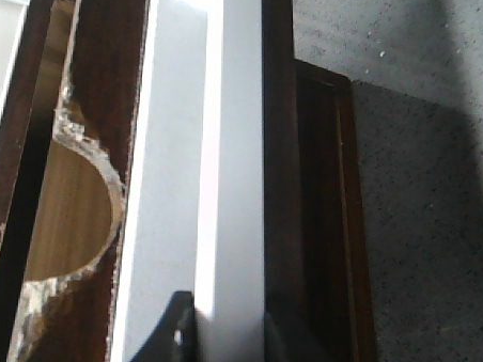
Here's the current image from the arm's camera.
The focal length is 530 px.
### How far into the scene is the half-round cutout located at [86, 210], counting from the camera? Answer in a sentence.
I'd say 132 mm.

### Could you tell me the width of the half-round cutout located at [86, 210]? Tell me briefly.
18 mm wide.

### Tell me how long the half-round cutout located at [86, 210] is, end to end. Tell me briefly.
around 30 mm

